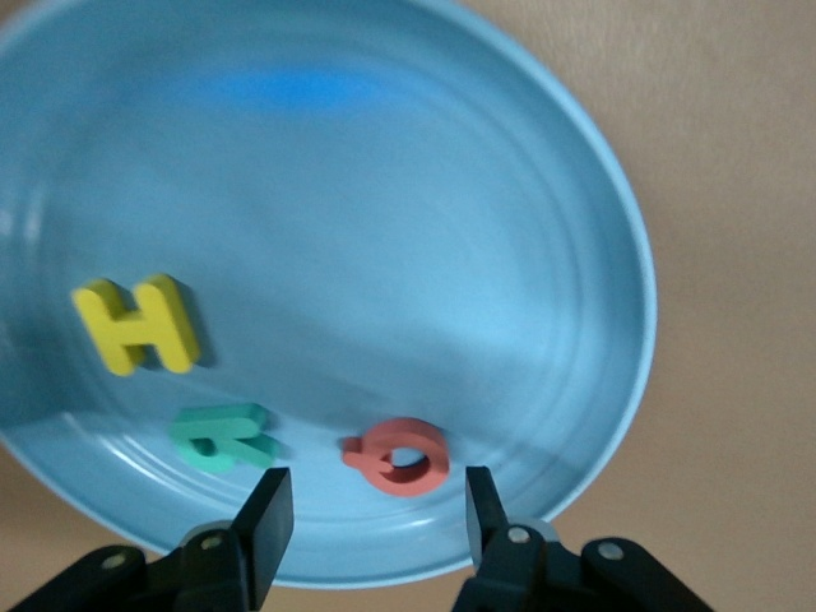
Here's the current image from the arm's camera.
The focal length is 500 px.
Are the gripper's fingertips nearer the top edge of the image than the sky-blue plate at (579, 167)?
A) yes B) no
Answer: B
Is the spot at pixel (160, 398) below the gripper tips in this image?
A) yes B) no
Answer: B
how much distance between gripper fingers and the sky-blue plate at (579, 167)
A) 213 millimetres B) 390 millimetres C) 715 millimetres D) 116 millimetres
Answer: D
